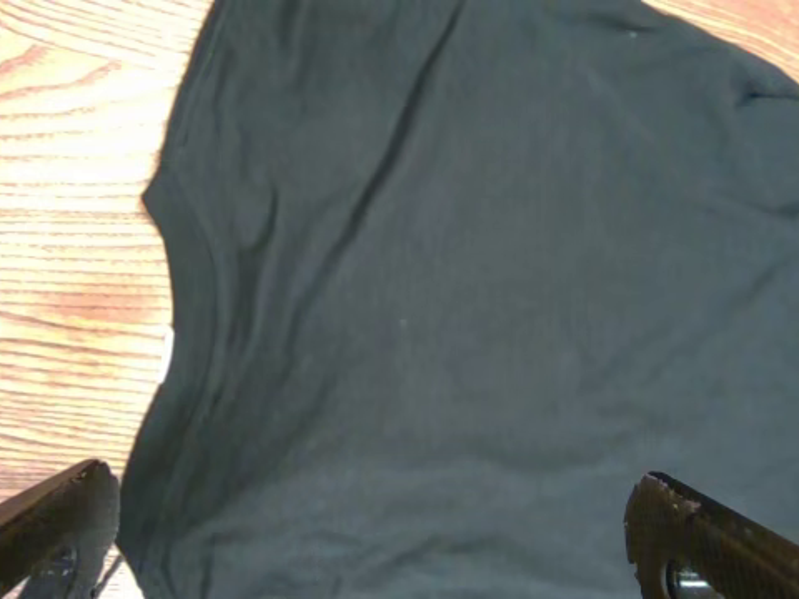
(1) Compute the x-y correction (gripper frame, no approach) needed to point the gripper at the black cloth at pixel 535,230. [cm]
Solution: It's 9.4 centimeters to the right and 3.2 centimeters down.
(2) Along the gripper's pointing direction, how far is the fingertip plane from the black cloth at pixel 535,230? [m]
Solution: Roughly 0.237 meters.
